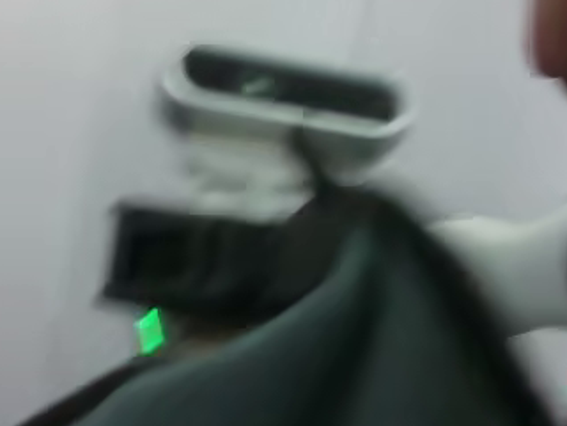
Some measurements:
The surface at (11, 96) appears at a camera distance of 727 millimeters.
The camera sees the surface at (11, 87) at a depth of 726 millimeters.
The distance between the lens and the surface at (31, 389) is 758 millimeters.
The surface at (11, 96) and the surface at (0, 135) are 27 millimeters apart.
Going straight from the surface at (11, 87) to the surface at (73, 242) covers 115 millimeters.
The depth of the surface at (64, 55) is 737 millimeters.
